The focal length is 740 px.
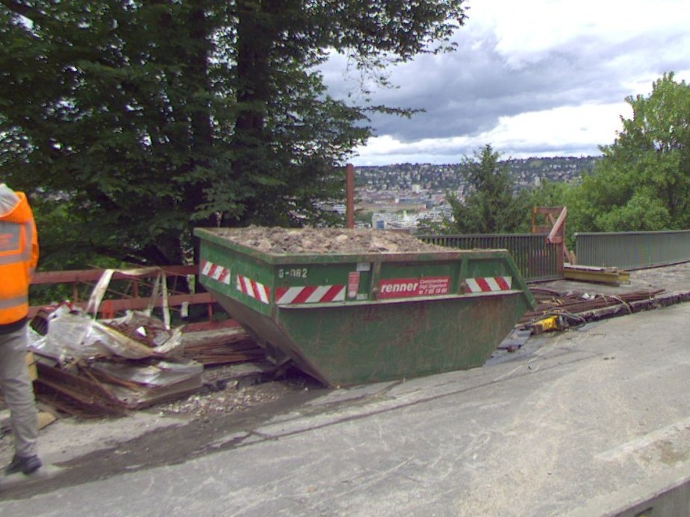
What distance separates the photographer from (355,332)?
7.01m

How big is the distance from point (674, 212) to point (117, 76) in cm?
3517

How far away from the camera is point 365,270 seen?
6935 millimetres

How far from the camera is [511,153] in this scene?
42549mm

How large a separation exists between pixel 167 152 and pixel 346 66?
782cm

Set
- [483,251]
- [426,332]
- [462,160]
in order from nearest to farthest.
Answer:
[426,332]
[483,251]
[462,160]

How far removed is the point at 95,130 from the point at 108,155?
21.3 inches

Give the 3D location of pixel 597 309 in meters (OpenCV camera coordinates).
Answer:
(4.23, 0.82, 12.21)

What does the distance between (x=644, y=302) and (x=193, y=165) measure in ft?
27.5

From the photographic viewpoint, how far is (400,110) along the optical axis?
10692 mm

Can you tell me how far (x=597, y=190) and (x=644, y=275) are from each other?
65.9 ft

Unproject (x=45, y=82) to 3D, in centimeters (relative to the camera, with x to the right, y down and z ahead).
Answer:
(-395, -226, 1005)

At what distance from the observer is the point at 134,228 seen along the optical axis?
36.4 ft

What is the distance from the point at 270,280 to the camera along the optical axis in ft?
21.5

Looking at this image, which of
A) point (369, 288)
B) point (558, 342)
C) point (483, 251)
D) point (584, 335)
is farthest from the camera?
point (483, 251)

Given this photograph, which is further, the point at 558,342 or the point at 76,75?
the point at 76,75

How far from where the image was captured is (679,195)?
40056mm

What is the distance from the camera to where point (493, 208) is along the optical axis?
4163 centimetres

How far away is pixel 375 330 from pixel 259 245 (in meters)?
1.38

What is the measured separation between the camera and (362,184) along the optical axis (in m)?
15.6

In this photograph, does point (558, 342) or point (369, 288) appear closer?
point (369, 288)

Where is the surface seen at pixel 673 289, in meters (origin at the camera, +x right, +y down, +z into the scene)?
(6.94, 0.63, 15.25)
